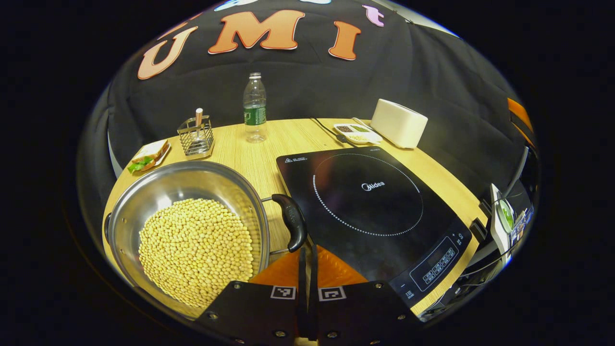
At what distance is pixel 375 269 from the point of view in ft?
0.400

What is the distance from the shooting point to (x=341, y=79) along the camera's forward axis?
0.603m

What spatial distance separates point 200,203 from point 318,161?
8.80 inches

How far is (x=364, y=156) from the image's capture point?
29.8 centimetres

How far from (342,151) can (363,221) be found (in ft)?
0.595

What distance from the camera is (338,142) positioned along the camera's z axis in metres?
0.464

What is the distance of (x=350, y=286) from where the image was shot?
0.064m

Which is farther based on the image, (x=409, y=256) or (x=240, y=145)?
(x=240, y=145)

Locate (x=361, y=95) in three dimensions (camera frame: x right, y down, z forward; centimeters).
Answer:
(29.1, -48.6, 68.8)

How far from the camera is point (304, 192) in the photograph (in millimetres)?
207

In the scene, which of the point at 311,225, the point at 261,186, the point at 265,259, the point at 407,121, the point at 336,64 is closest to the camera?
the point at 265,259

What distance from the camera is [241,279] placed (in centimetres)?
12.5

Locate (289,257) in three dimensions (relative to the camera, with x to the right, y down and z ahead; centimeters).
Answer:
(-1.5, 7.9, 11.2)

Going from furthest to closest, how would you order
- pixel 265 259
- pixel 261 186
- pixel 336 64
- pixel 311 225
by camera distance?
pixel 336 64
pixel 261 186
pixel 311 225
pixel 265 259

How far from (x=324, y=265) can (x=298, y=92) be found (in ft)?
2.334

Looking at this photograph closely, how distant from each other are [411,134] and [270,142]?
0.464 m

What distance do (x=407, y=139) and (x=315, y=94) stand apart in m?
0.462

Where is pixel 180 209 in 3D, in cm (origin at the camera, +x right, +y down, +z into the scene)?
(-21.4, 6.5, 18.9)

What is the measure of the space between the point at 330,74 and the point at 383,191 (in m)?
0.670

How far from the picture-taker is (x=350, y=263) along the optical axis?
0.425 feet

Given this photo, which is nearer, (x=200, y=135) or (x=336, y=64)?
(x=200, y=135)

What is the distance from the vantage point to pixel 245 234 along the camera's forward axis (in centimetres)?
18.4

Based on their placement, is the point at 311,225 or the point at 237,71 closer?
the point at 311,225
